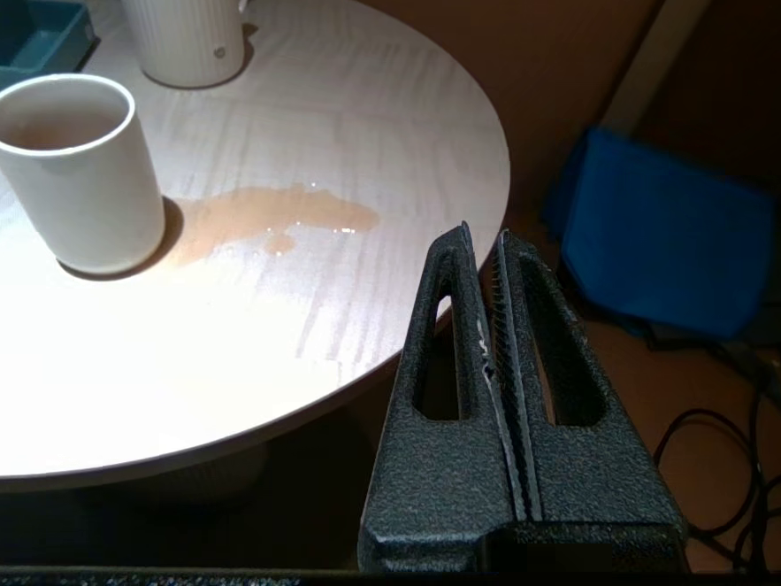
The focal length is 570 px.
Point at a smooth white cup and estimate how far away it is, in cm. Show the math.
Location: (76, 171)
Opposite edges: (37, 77), (136, 267)
Span in pixels = √((136 - 37)² + (267 - 77)²) = 214 px
Actual span ≈ 12.0 cm
Distance from the camera = focal length · actual span / span in pixels = 570 · 12.0 / 214 = 32.0 cm
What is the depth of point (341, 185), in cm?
44.6
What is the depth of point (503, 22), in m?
0.747
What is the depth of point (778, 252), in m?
0.786
